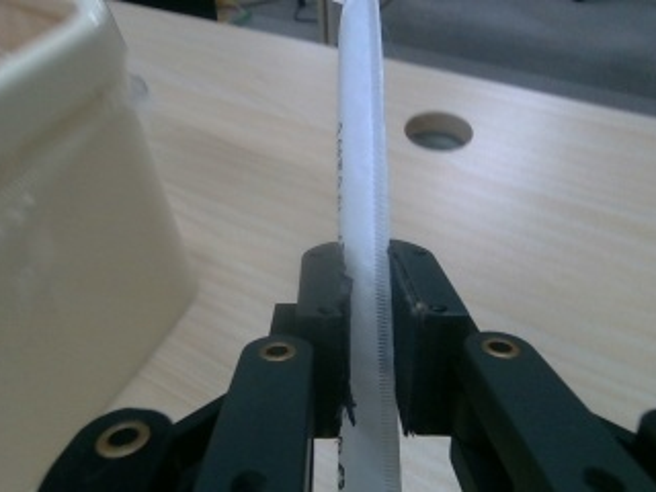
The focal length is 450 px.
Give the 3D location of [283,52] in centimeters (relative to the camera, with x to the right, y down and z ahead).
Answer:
(-4.2, -18.5, 42.4)

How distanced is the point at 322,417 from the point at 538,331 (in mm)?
179

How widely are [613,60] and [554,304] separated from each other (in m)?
1.89

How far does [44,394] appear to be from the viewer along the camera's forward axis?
16.7cm

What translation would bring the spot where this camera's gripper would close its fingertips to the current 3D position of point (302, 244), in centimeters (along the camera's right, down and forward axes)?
(-2.3, -0.9, 15.4)

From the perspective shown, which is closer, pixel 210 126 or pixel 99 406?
pixel 99 406

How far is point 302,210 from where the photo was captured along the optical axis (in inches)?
11.21

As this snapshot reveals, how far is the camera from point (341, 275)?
9.1 centimetres

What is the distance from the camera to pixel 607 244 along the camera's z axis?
0.26 meters

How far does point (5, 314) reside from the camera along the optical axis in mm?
138

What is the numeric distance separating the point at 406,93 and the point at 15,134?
307 mm

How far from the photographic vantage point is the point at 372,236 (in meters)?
0.10

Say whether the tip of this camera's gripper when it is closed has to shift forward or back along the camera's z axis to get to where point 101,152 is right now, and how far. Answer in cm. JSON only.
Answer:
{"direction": "forward", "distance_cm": 4.0}

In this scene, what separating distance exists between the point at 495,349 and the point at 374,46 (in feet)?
0.33

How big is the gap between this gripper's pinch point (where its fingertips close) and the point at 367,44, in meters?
0.07

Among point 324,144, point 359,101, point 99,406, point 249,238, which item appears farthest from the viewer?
point 324,144

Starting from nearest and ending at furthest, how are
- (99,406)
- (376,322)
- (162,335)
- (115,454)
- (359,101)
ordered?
(115,454) → (376,322) → (359,101) → (99,406) → (162,335)

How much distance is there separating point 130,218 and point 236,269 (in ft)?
0.28

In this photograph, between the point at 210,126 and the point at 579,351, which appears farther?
the point at 210,126

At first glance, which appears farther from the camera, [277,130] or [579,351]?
[277,130]

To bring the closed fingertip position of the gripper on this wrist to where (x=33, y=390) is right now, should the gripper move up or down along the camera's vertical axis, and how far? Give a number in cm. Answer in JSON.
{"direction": "down", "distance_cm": 4.5}

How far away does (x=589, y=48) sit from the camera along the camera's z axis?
1747 millimetres

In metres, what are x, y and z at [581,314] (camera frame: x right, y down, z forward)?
(0.131, 0.035, 0.230)

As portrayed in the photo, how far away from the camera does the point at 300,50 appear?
425mm

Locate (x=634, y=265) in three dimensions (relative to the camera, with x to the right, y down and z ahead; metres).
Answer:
(0.171, 0.011, 0.250)

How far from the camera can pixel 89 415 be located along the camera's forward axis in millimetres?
196

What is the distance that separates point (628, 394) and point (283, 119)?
0.28 m
